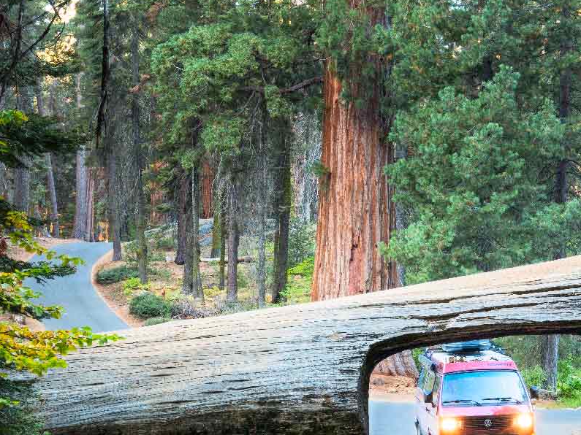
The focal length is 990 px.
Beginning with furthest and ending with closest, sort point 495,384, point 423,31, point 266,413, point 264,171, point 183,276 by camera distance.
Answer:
point 183,276, point 264,171, point 423,31, point 495,384, point 266,413

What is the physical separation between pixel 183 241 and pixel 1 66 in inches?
1461

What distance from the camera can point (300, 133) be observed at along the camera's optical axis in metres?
44.9

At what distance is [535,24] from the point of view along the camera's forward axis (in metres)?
25.0

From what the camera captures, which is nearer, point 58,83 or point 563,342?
point 563,342

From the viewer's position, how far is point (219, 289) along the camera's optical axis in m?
42.5

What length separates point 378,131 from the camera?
25914 mm

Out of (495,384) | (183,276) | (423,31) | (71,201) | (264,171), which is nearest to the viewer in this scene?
(495,384)

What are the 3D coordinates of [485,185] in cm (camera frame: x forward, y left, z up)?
(2497, -500, 83)

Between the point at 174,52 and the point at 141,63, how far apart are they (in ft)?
23.7

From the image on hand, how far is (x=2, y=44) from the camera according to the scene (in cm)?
1473

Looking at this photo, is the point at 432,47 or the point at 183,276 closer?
the point at 432,47

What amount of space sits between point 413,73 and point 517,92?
331 centimetres

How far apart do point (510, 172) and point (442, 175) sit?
1.83 m

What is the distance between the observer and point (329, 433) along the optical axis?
1385 centimetres

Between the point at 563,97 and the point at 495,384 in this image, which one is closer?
the point at 495,384

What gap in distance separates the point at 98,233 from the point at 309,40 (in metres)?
50.6

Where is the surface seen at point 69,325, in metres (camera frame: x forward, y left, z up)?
(33.50, 7.01, -3.52)

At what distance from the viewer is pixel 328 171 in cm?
2570

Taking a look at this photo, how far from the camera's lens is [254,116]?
2864cm

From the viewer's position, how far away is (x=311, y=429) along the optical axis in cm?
1386

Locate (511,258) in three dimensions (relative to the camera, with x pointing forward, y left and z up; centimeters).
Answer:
(2514, -572, -107)

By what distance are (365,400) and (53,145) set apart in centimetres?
611
